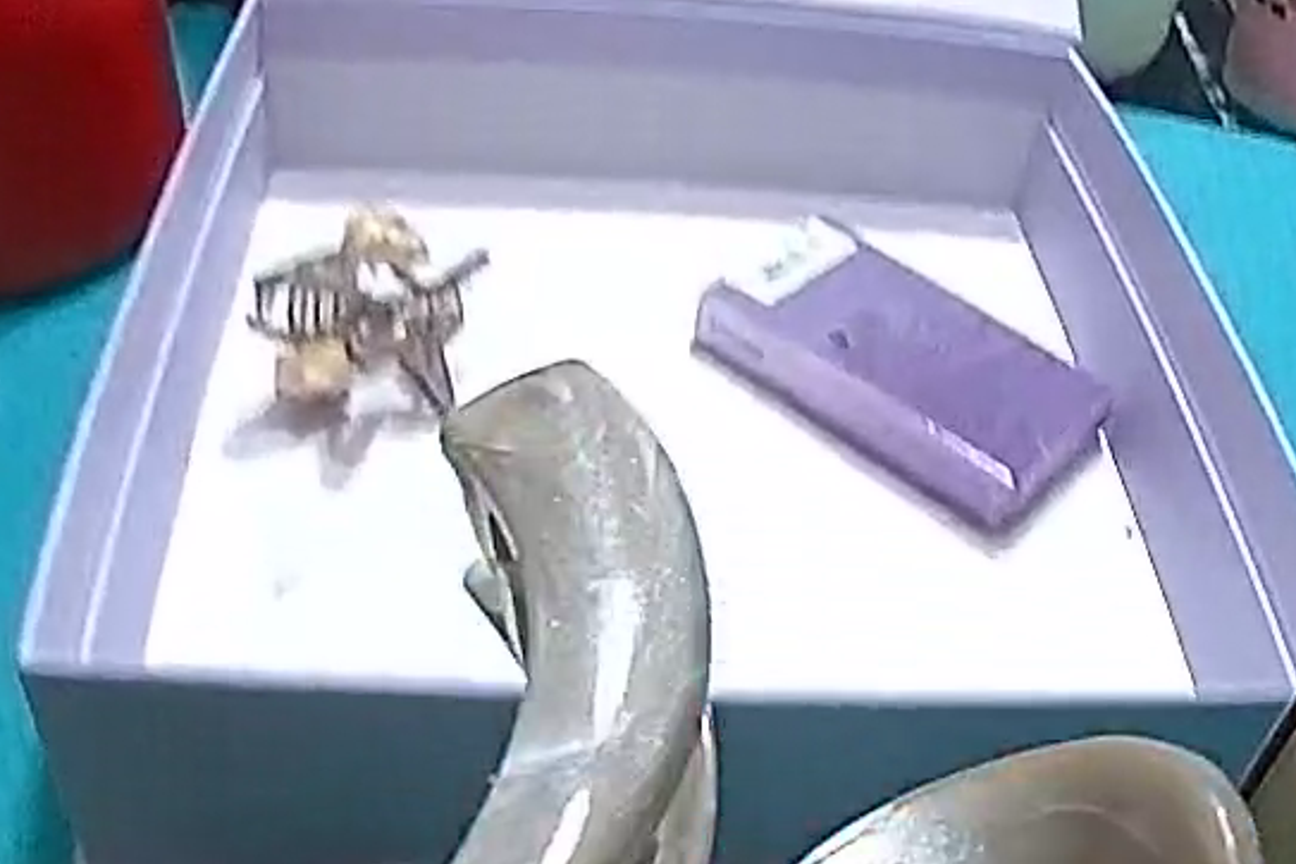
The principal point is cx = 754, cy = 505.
What would the coordinates of the small gold clip be in the camera's reference frame (x right, y down, z forward), in inches?
[-3.3, -1.7, 11.9]
Give the purple packet's coordinates in the camera frame, in inches, with axes x right, y down, z forward.
[1.4, -1.2, 12.9]
